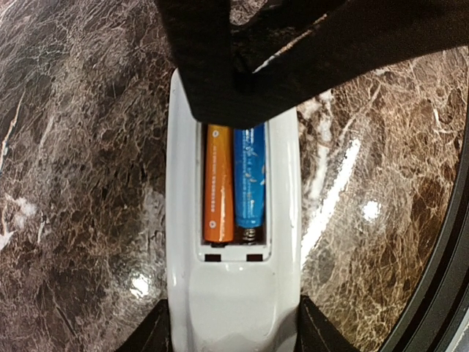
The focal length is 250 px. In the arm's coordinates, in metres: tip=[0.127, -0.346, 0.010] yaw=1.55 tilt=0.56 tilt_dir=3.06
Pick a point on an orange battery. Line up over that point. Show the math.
Orange battery: at (218, 213)
Going straight down, the gripper lands at: (234, 310)
Offset right in the picture ≈ -0.005 m
Offset up in the picture ≈ 0.041 m
Picture right, in the arm's axes = (cos(yaw), sin(yaw)) = (cos(1.55), sin(1.55)) = (0.021, 1.000)
Picture up, in the arm's axes = (-sin(yaw), cos(yaw)) = (-1.000, 0.021)
Move = offset right × picture right + offset up × picture up = -0.005 × (0.021, 1.000) + 0.041 × (-1.000, 0.021) = (-0.041, -0.004) m
Goal = tip + move = (0.127, -0.346) + (-0.041, -0.004) = (0.086, -0.350) m
Distance to move = √((-0.041)² + (-0.004)²) = 0.041 m
Lined up before the move (within 0.02 m)? 0.041 ≥ 0.02, so no
